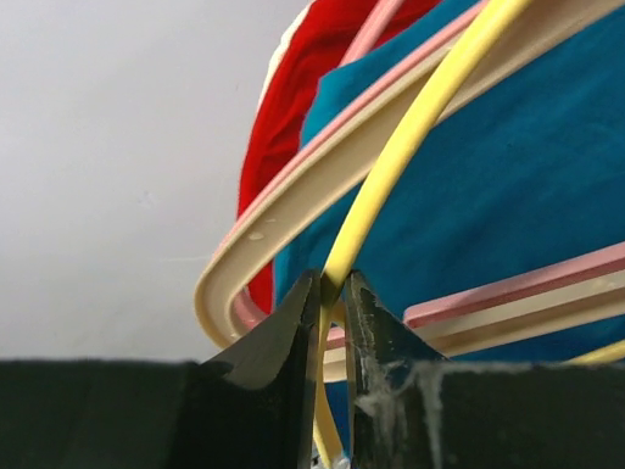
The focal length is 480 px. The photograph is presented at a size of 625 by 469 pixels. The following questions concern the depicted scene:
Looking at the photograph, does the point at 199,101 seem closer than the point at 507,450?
No

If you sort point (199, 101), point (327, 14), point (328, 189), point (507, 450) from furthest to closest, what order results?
point (199, 101), point (327, 14), point (328, 189), point (507, 450)

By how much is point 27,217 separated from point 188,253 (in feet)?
0.591

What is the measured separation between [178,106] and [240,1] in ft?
0.403

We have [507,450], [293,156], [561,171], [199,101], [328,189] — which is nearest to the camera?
[507,450]

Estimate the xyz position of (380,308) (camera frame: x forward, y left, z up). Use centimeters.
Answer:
(10.7, -1.5, -1.7)

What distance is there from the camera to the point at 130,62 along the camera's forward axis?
1.569ft

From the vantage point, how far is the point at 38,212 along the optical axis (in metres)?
0.543

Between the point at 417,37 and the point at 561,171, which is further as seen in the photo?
the point at 561,171

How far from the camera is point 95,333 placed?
0.619 metres

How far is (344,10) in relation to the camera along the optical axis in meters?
0.259

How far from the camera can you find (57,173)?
0.525 m

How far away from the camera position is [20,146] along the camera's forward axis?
20.06 inches

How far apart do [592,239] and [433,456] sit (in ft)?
0.667

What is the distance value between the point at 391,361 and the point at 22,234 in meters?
0.587

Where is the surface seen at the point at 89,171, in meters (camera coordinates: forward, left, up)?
(0.525, 0.242, 0.069)

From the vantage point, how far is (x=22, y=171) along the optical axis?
52.2 centimetres

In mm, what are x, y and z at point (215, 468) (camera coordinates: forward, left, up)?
(37, 7, -18)

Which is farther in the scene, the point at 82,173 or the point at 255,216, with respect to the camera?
the point at 82,173

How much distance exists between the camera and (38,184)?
529 mm

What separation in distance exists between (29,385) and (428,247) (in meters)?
0.189

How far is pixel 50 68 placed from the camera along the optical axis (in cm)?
47.8

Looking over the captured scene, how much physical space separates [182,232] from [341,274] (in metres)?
0.454
